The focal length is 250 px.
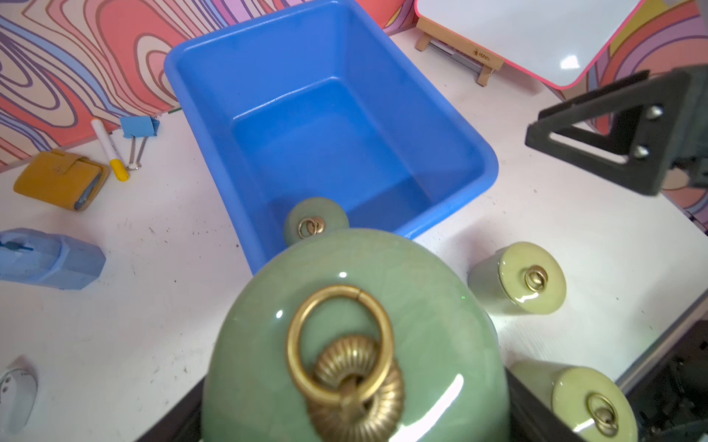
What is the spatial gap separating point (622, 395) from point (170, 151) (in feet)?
2.20

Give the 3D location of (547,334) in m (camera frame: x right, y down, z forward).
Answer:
(0.270, 0.155, 0.349)

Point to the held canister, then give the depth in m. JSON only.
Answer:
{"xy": [421, 325], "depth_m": 0.062}

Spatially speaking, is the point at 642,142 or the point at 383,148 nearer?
the point at 642,142

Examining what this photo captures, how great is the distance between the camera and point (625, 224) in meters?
0.42

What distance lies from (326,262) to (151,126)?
529 millimetres

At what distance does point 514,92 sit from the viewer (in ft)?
1.72

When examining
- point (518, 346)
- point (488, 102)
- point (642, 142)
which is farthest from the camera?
point (488, 102)

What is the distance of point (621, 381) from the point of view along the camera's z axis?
13.05 inches

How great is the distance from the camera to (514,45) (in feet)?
1.56

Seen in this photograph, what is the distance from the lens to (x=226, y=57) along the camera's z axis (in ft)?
1.26

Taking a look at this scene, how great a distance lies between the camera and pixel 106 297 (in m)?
0.34

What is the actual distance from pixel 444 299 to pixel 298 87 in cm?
50.7

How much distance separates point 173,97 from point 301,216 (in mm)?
405

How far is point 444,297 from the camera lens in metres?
0.07

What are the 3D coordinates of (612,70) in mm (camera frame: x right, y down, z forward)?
(510, -273, 491)

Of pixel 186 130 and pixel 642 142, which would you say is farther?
pixel 186 130

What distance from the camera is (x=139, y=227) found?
378mm
